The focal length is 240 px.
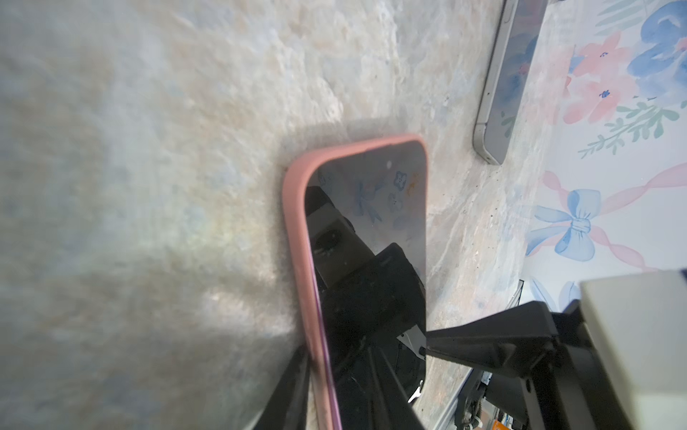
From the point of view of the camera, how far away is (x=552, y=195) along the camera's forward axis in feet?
1.73

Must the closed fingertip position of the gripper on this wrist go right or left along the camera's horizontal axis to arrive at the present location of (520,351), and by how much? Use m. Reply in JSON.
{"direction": "right", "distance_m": 0.106}

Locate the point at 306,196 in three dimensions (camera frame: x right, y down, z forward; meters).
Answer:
(-0.009, -0.007, 0.071)

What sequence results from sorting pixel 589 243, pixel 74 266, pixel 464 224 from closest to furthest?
1. pixel 74 266
2. pixel 464 224
3. pixel 589 243

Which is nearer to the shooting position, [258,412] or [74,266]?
[74,266]

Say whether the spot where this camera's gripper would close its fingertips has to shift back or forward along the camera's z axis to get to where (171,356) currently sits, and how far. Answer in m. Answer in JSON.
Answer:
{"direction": "back", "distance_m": 0.031}

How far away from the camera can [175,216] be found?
0.188 ft

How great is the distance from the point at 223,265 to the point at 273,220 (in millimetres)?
19

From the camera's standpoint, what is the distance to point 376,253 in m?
0.10

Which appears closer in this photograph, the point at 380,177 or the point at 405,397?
the point at 405,397

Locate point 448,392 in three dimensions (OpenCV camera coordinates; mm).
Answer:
(132, 189, 283)

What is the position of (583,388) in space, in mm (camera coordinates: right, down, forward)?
(109, 69, 106)

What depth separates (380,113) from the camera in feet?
0.33

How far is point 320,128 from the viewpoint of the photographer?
8.2 centimetres

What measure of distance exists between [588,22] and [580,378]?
2.159ft

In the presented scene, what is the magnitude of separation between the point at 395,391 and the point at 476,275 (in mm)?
240

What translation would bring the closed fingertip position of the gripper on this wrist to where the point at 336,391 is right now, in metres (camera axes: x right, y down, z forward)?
(0.001, 0.012, 0.001)

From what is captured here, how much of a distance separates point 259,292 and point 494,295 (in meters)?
0.40

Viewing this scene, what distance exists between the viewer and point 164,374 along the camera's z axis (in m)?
0.06

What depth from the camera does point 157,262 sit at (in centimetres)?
5.6

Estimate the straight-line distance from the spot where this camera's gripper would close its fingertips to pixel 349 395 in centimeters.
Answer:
1.8

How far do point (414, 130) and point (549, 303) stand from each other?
2.206ft

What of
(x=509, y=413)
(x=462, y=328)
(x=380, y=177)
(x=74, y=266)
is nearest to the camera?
(x=74, y=266)

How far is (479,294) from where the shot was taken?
0.29 meters

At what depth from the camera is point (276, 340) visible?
8.6 centimetres

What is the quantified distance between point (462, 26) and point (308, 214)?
0.14 m

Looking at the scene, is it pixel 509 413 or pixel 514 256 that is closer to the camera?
pixel 509 413
